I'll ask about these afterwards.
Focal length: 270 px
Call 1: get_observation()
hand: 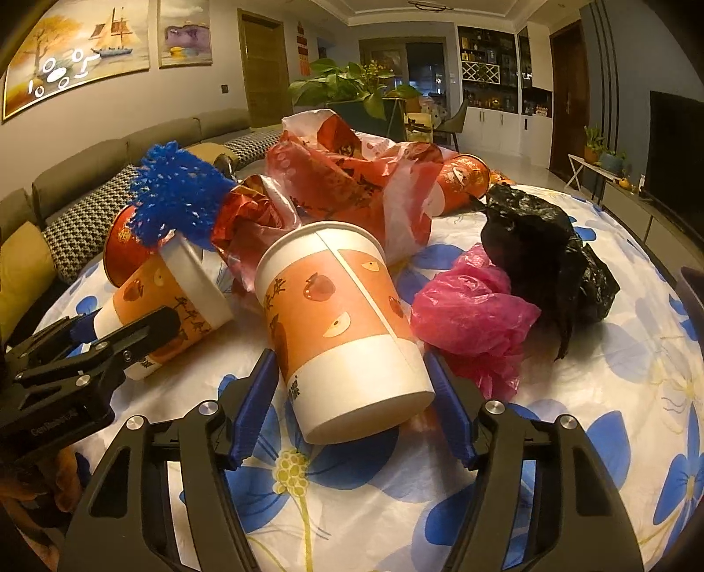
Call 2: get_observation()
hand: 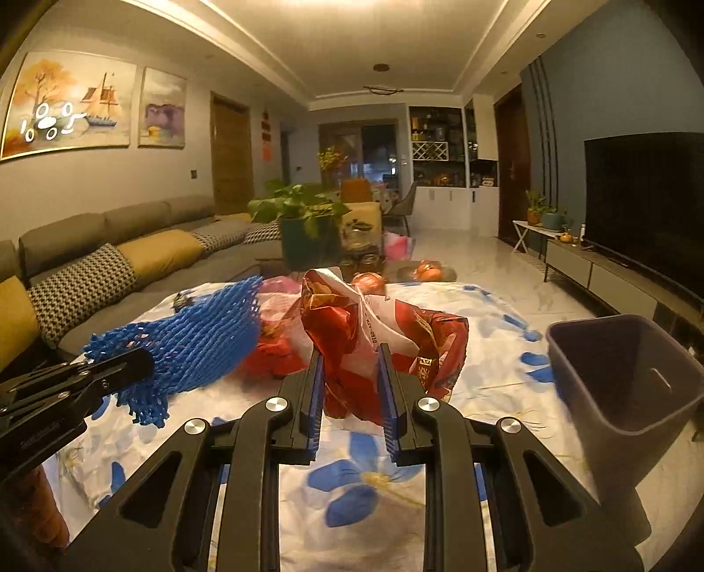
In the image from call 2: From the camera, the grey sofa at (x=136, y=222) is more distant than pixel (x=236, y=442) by 136 centimeters.
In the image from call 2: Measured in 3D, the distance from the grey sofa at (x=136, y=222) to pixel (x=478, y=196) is 466 centimeters.
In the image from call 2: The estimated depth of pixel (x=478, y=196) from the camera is 409 centimeters.
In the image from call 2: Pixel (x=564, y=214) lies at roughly 204 centimeters from the camera.
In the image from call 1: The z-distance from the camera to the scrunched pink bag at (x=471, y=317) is 10 centimeters.
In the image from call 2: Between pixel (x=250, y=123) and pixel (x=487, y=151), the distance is 373 centimeters.
